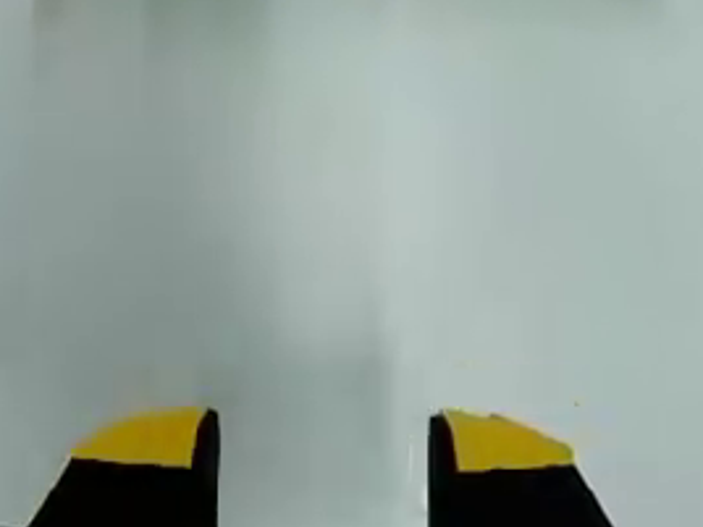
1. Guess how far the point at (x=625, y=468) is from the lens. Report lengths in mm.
178 millimetres
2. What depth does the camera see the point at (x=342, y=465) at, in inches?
6.4 inches
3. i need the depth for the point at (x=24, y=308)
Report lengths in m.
0.147 metres
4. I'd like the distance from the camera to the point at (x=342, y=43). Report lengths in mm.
162 millimetres
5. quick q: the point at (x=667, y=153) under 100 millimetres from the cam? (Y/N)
N
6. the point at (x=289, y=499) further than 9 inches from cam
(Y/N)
N
